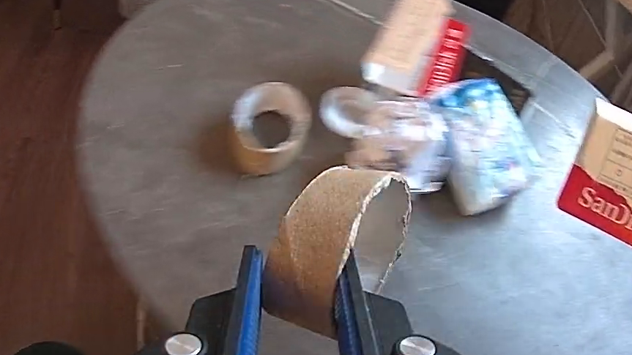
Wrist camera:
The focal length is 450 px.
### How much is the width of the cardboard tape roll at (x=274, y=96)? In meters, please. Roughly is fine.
Approximately 0.04 m.

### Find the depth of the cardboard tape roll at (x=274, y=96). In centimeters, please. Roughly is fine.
Approximately 27 cm.

